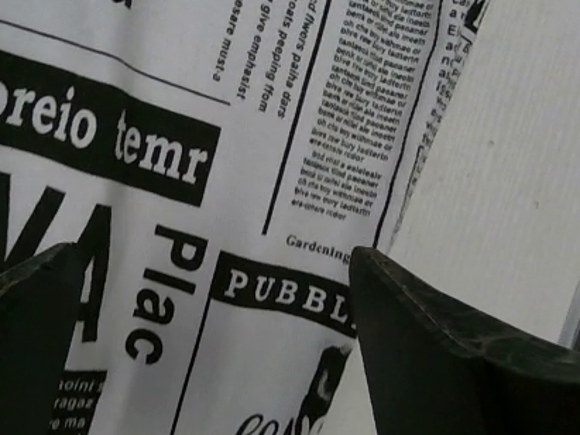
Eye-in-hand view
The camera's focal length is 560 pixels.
[request] Which lies at a shorter distance from the camera: the surface at (186,195) or the surface at (575,198)?
[reply] The surface at (186,195).
[request] Can you tell if the surface at (35,229) is closer to the camera than the surface at (576,139)? True or false?
[reply] True.
[request] Depth estimate for the surface at (195,27), please. Measure in mm.
[reply] 204 millimeters.
